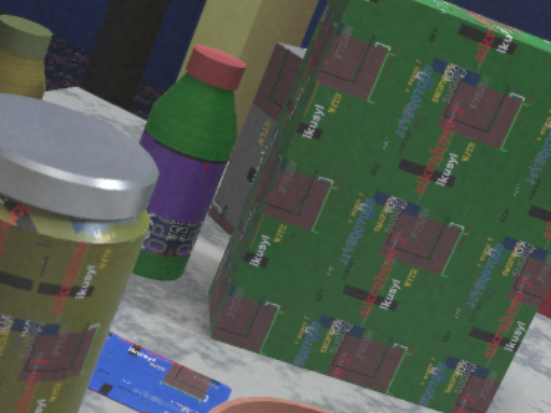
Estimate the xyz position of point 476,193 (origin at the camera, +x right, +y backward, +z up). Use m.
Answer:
(0.099, -0.530, 0.006)

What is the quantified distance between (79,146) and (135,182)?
0.083ft

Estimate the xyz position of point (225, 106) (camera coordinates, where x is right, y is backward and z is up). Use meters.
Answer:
(-0.027, -0.565, 0.053)

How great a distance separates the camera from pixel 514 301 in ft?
1.81

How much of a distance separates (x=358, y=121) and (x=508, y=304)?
127mm

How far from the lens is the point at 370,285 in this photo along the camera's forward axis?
0.54 m

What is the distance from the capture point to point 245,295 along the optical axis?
1.767 feet

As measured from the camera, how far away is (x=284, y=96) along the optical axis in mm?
664

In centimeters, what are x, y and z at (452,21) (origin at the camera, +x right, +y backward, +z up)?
(8.3, -49.8, 8.7)

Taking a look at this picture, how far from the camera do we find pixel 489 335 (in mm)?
558

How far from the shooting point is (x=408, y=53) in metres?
0.50

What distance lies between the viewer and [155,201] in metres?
0.57

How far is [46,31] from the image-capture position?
58.1 cm

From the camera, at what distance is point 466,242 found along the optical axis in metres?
0.54
